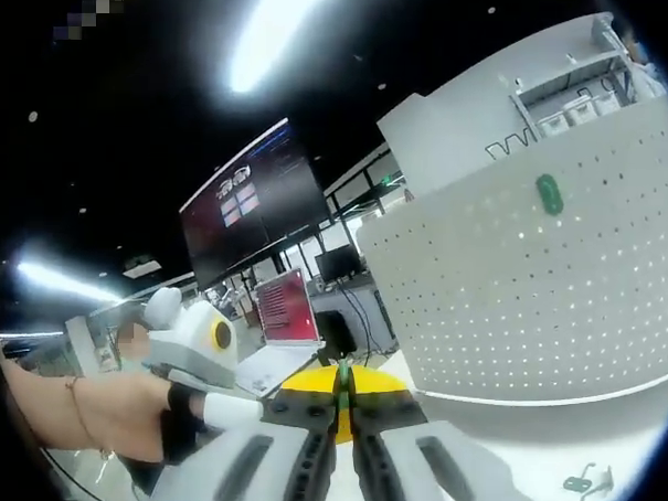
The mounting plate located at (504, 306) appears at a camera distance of 24.2 centimeters.
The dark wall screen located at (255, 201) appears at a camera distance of 65.6 centimeters.
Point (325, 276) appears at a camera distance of 297.9 centimeters.
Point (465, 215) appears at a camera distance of 26.0 centimeters.
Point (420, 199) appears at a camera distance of 30.4 centimeters.
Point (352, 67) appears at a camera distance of 179.5 centimeters.
